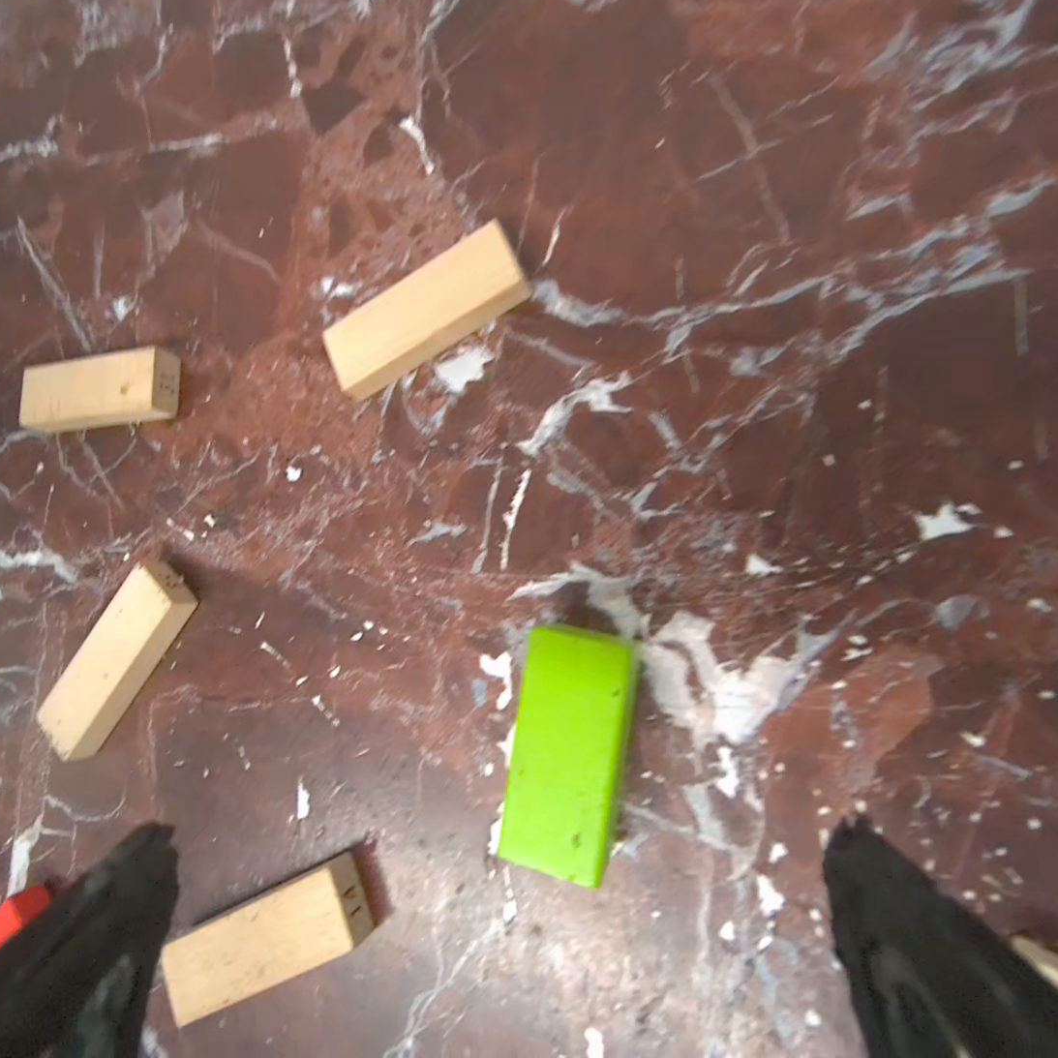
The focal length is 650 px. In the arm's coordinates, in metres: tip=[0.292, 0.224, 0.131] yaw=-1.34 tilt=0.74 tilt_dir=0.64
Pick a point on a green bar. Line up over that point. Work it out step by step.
Green bar: pixel (579, 668)
Spot straight below the gripper: (601, 746)
Gap right in the image ≈ -0.006 m
Gap up in the image ≈ 0.020 m
Image right, in the arm's axes = (cos(yaw), sin(yaw)) = (cos(-1.34), sin(-1.34)) = (0.229, -0.973)
Image up, in the arm's axes = (-sin(yaw), cos(yaw)) = (0.973, 0.229)
Move = gap right * image right + gap up * image up = -0.006 * (0.229, -0.973) + 0.020 * (0.973, 0.229) = (0.018, 0.010) m
Target = tip + move = (0.292, 0.224) + (0.018, 0.010) = (0.310, 0.234) m
Distance to move = sqrt(0.018^2 + 0.010^2) = 0.021 m
Lined up before the move (within 0.02 m)? 0.021 >= 0.02, so no
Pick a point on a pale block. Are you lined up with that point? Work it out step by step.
Pale block: pixel (153, 604)
Spot straight below the gripper: (601, 746)
Gap right in the image ≈ -0.175 m
Gap up in the image ≈ 0.039 m
Image right, in the arm's axes = (cos(yaw), sin(yaw)) = (cos(-1.34), sin(-1.34)) = (0.229, -0.973)
Image up, in the arm's axes = (-sin(yaw), cos(yaw)) = (0.973, 0.229)
Move = gap right * image right + gap up * image up = -0.175 * (0.229, -0.973) + 0.039 * (0.973, 0.229) = (-0.002, 0.179) m
Target = tip + move = (0.292, 0.224) + (-0.002, 0.179) = (0.290, 0.403) m
Distance to move = sqrt((-0.002)^2 + 0.179^2) = 0.179 m
Lined up (within 0.02 m)? 0.179 >= 0.02, so no
